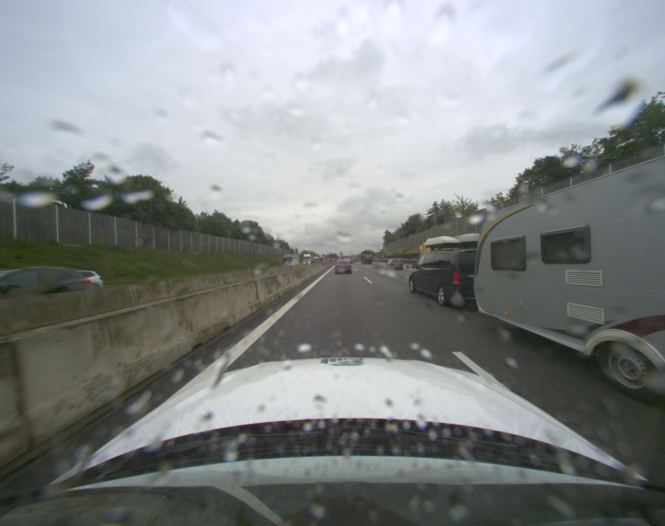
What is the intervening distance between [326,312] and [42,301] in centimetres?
654

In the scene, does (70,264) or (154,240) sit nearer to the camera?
(70,264)

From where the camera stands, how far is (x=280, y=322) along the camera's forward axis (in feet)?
21.3

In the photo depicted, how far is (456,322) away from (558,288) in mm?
2795

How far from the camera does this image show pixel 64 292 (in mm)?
6669

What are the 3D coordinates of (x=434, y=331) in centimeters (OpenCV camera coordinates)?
(207, 137, 534)

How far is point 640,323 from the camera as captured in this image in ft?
8.56

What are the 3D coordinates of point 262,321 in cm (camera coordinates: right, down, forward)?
(-172, 142, 657)

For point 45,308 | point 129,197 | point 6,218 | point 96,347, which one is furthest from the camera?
point 129,197

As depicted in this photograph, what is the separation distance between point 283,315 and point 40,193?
43.4m

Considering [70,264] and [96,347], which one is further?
[70,264]

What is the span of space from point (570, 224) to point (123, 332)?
229 inches

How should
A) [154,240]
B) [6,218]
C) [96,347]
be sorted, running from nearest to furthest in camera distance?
[96,347], [6,218], [154,240]

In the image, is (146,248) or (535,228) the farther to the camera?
(146,248)

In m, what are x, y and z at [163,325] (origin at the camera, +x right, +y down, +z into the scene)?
(-2.52, 0.92, 4.02)

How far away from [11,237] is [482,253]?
42.5 m

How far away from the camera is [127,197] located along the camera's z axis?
145 feet

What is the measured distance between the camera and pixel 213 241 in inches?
2781

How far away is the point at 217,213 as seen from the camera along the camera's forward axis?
77750mm

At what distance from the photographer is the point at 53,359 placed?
253cm

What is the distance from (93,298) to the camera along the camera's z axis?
7.32 m

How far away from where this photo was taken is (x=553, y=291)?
12.1ft

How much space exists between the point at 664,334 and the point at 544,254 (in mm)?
1674
